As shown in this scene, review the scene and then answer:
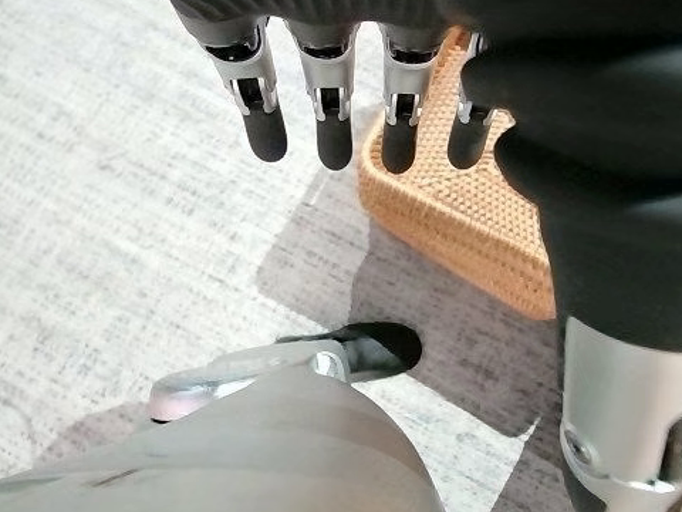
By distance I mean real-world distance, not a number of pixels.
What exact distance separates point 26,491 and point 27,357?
0.531 m

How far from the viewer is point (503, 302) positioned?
0.533 m

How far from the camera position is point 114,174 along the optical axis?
23.87 inches

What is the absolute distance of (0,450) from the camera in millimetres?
549

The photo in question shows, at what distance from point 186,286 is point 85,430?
0.676 ft

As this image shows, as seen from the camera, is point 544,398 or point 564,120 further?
point 544,398

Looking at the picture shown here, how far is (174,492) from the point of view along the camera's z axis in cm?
12.0

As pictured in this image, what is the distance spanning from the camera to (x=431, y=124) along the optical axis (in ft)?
1.578

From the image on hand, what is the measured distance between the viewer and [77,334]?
569 millimetres

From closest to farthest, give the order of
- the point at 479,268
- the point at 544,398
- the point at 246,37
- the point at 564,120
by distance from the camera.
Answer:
the point at 564,120, the point at 246,37, the point at 479,268, the point at 544,398

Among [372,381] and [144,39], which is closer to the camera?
[372,381]

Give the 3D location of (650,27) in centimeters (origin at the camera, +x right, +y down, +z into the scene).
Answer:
(3.0, -2.2, 4.2)

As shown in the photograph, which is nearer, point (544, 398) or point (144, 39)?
point (544, 398)

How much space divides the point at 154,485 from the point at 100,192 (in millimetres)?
568

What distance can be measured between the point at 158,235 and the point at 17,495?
495mm

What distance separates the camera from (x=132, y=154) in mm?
611

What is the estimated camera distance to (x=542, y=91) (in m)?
0.051

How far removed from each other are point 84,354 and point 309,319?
0.923ft

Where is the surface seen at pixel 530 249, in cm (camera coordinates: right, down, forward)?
(15.1, -0.5, 34.5)

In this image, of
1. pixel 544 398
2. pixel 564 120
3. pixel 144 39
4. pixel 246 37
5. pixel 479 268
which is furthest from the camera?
pixel 144 39

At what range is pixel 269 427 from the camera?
182 mm

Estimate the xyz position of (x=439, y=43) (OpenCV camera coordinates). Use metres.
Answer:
(0.028, -0.061, 0.125)

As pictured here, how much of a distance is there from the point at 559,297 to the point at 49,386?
0.646m
